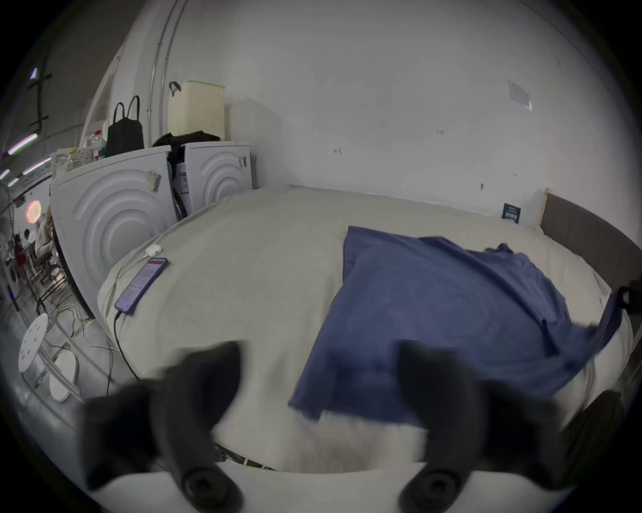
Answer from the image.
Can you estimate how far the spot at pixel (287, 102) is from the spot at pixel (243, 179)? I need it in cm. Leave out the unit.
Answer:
63
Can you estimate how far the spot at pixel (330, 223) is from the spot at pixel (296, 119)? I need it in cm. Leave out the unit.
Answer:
98
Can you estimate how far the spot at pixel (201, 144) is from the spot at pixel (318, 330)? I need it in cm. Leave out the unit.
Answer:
105
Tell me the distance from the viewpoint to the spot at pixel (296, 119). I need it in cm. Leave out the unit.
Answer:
107
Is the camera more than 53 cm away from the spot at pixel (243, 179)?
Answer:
Yes
